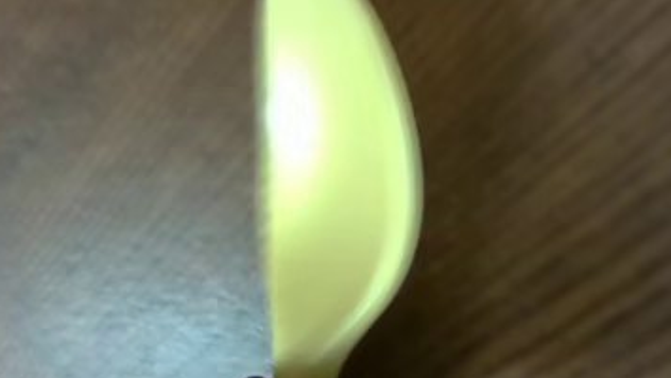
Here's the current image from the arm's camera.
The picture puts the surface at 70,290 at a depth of 11.8 cm.
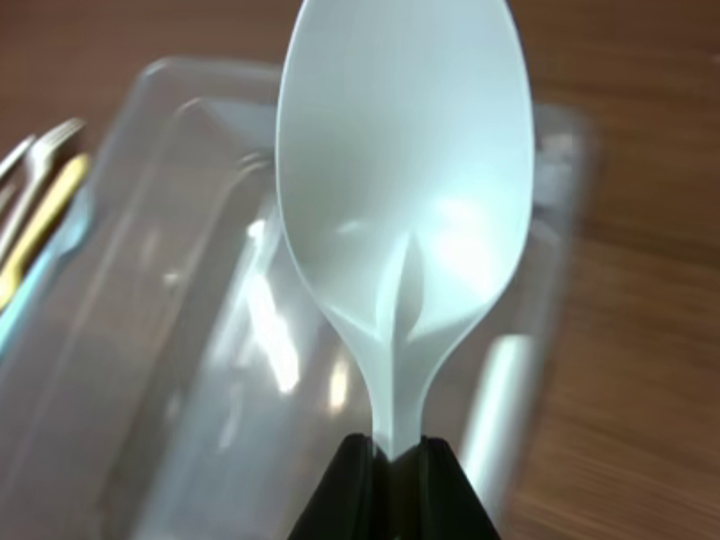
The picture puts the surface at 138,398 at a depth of 40.2 cm.
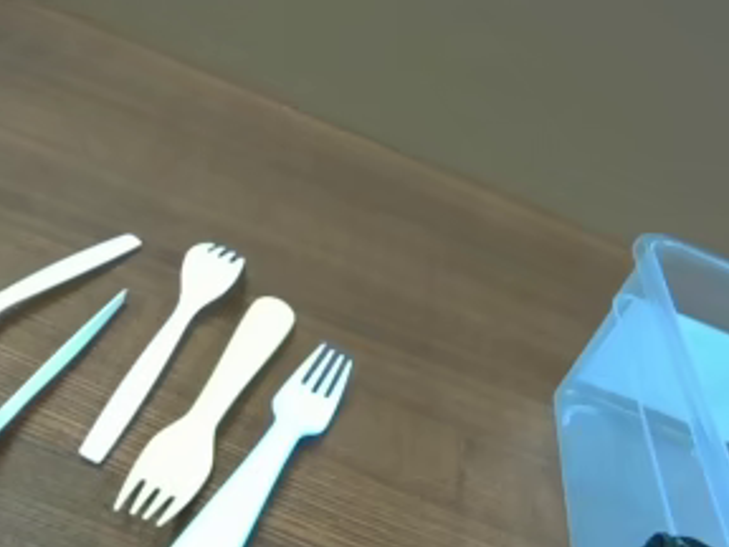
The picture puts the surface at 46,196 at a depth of 41.2 cm.
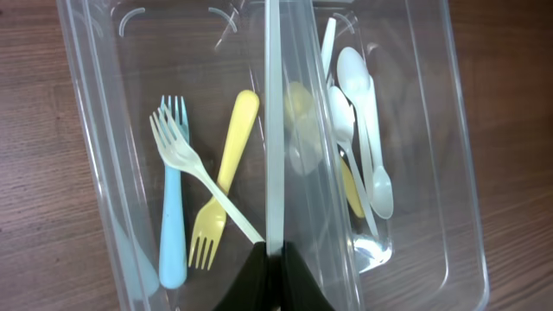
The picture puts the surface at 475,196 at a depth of 38.0 cm.
